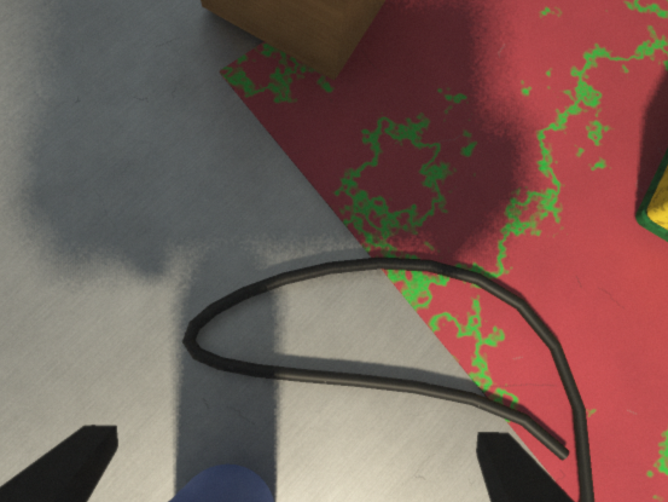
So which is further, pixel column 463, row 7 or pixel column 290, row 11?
pixel column 463, row 7
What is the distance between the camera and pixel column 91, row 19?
~20.9 centimeters
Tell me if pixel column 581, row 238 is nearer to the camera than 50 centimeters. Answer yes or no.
yes
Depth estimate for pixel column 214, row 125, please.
~20.4 centimeters
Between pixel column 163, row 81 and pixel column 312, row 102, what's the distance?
~5.3 centimeters
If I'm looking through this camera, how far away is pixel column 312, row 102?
~20.6 centimeters
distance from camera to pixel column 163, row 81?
~20.6 centimeters
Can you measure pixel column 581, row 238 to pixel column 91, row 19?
~19.1 centimeters
